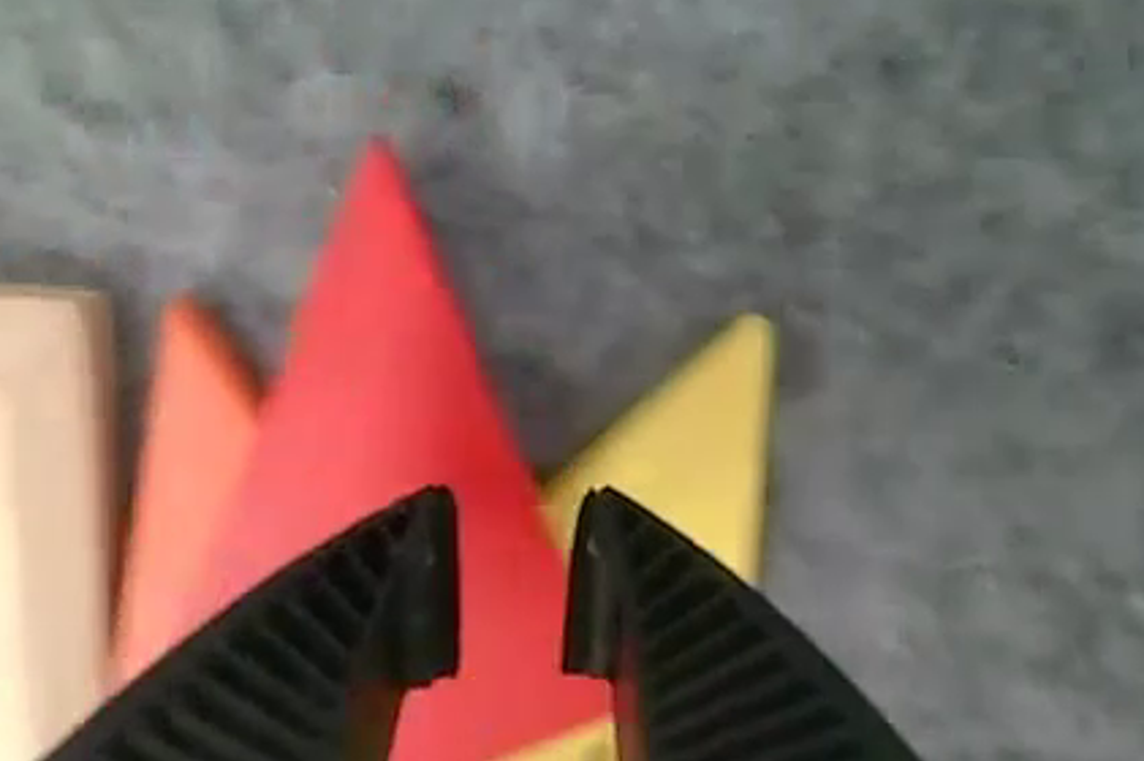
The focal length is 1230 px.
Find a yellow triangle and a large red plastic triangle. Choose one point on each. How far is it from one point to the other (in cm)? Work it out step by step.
Yellow triangle: at (686, 452), depth ≈ 15.0 cm
Large red plastic triangle: at (384, 411), depth ≈ 14.8 cm
Gap in the image plane ≈ 3.7 cm
Depth gap = 15.0 - 14.8 = 0.2 cm
Distance = sqrt(gap in the image plane^2 + depth gap^2) = sqrt(3.7^2 + 0.2^2) = 3.7 cm
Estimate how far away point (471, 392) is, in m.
0.15
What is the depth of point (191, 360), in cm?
14.8
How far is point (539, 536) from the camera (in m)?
0.15
